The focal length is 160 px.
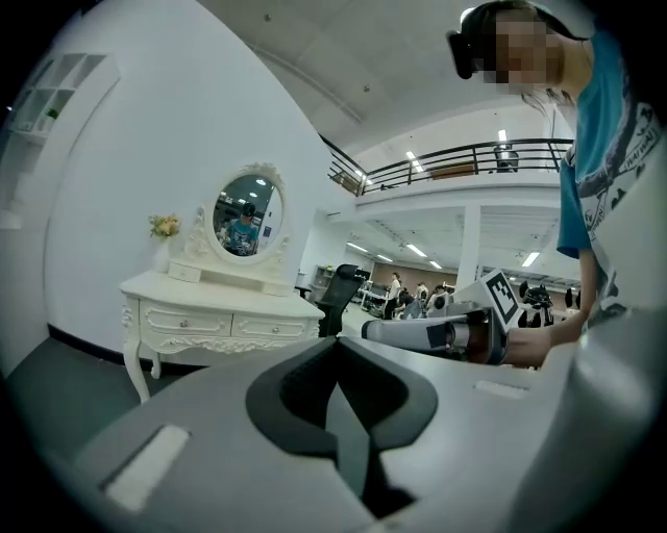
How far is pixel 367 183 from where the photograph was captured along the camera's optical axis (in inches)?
145.44

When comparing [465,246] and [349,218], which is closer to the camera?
[465,246]

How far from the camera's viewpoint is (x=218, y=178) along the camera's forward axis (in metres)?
0.75

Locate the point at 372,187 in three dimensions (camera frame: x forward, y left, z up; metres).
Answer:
(3.706, -0.944, 1.940)

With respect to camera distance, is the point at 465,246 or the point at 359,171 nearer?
the point at 465,246

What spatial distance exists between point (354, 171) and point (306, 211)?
301.1 cm

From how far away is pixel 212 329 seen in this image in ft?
1.77

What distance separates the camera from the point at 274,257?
41.81 inches

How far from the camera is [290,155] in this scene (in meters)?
1.01

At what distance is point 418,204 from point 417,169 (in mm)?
1045

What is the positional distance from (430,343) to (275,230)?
1129 millimetres

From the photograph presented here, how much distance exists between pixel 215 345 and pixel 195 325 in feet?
0.42

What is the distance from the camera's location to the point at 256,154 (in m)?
0.86

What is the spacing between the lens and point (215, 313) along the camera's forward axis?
0.55 metres

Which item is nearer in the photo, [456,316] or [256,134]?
[456,316]

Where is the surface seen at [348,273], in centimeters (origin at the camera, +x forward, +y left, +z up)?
(180.9, -15.3, -10.8)

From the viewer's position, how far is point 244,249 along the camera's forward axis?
0.96 meters

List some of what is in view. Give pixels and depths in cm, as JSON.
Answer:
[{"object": "table", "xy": [214, 316], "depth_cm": 54.6}]
